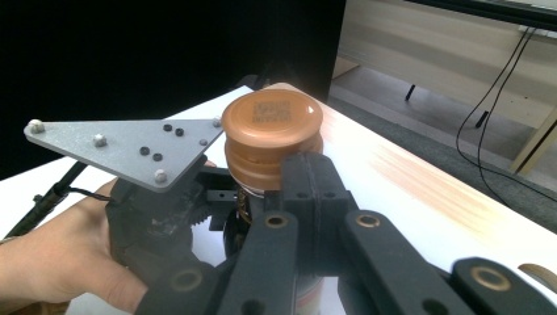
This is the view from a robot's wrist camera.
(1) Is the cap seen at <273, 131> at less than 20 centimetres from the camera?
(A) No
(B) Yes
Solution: B
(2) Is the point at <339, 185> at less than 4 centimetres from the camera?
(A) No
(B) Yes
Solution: A
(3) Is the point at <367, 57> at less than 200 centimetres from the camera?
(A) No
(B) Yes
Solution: B
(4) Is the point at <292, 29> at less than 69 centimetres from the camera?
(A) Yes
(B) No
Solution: B
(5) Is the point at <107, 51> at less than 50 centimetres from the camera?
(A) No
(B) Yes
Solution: A
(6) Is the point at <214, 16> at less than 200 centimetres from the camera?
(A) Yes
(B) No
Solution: A
